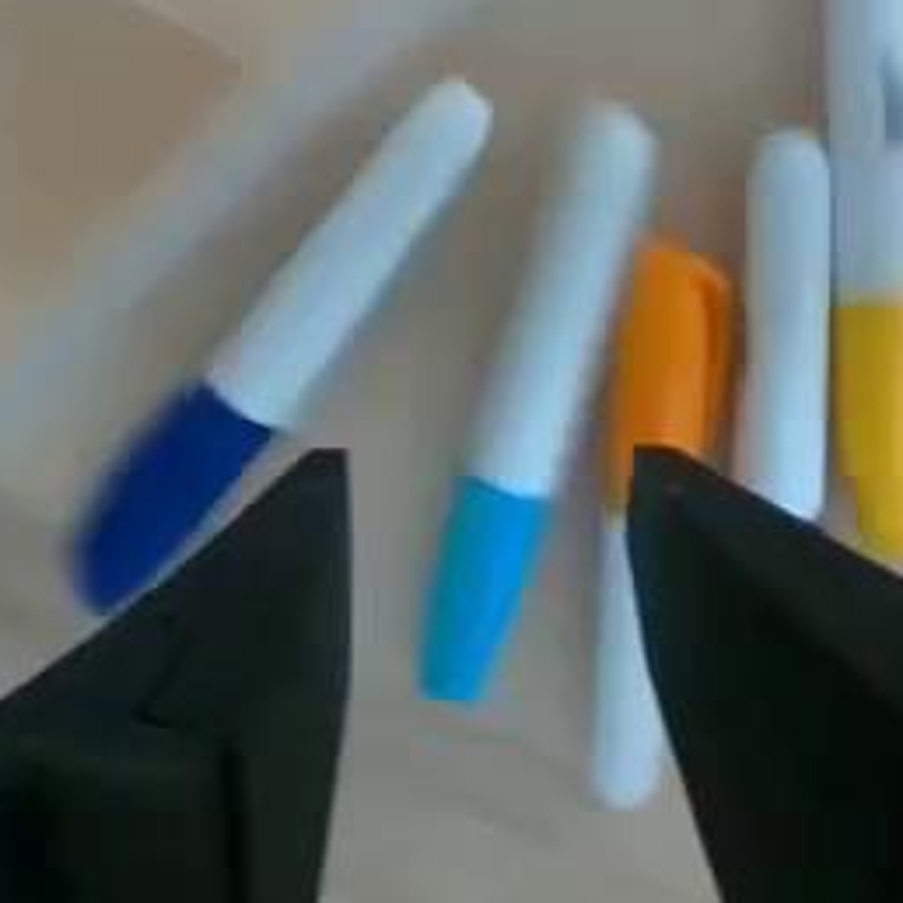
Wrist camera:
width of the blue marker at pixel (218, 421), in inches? 0.5
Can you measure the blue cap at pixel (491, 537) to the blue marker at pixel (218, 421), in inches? 1.6
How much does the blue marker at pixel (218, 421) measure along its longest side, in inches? 3.6
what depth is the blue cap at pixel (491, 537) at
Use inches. 6.2
